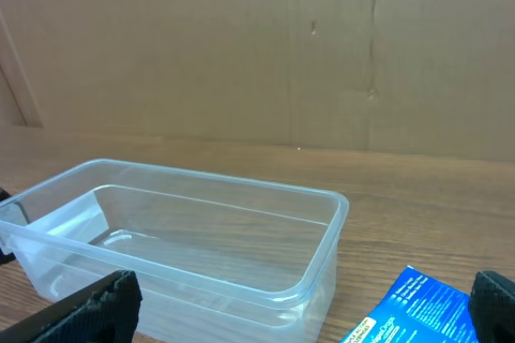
In the wrist camera image, the vertical offset of the blue box at pixel (418, 325) from the gripper's pointing line is 149mm down.
The blue box at pixel (418, 325) lies to the gripper's right.
The blue box at pixel (418, 325) lies ahead of the gripper tips, along the gripper axis, by 115mm.
